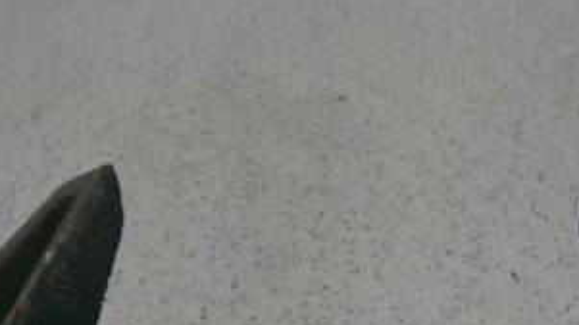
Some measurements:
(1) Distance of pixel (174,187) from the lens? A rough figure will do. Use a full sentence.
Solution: In this image, the depth of pixel (174,187) is roughly 38 cm.
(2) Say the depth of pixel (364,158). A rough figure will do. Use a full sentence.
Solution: The range from the camera to pixel (364,158) is 41 cm.
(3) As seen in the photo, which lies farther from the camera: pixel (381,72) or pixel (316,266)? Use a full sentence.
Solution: In terms of distance to the camera, between pixel (381,72) and pixel (316,266) the larger belongs to pixel (381,72).
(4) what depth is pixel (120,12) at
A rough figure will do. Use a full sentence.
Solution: In this image, the depth of pixel (120,12) is roughly 54 cm.
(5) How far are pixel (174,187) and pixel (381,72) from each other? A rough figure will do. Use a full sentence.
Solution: Between pixel (174,187) and pixel (381,72), the distance is 19 cm.
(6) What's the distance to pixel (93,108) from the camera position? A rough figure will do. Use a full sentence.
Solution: Pixel (93,108) sits 44 cm from the camera.
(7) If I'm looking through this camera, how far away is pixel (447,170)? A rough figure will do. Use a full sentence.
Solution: The distance from the camera to pixel (447,170) is 40 cm.
